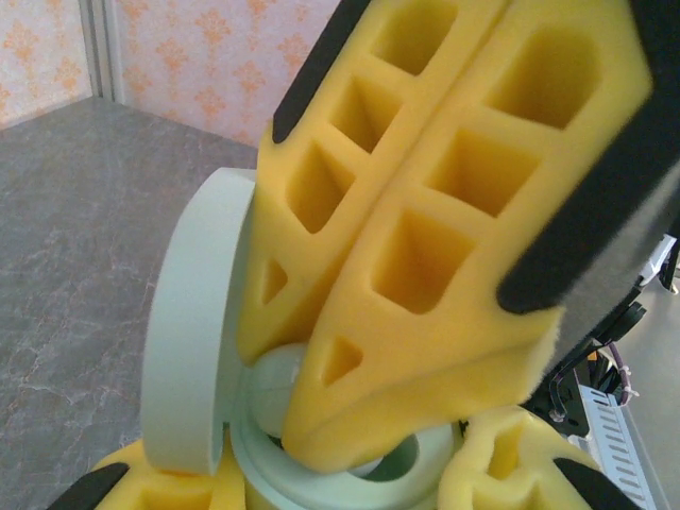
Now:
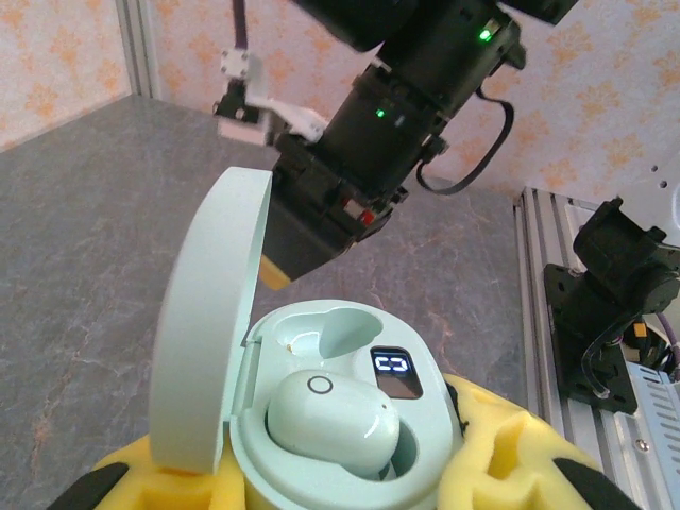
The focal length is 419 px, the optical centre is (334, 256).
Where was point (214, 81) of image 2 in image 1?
[181, 88]
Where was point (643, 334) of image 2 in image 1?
[594, 357]
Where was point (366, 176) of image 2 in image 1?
moved
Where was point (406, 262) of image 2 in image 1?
hidden
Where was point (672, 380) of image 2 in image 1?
[618, 403]
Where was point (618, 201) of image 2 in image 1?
moved
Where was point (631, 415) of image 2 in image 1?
[583, 438]
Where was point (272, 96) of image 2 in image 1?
[242, 108]
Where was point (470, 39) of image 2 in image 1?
moved
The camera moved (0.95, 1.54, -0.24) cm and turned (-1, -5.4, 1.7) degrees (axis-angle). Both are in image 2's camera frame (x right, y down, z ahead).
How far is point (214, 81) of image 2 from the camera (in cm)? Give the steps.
Match in image 1: (181, 88)
Lens distortion: small
Corrected for the turn = (181, 88) rotated by (1, 5.4, -1.7) degrees = (219, 89)
Shift in y = 89 - 81 = 8 px, too small to triangulate
Depth by eye ≈ 76.0 cm
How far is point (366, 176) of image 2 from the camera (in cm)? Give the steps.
Match in image 1: it moved, so can't triangulate
Depth by eye ≈ 23.2 cm
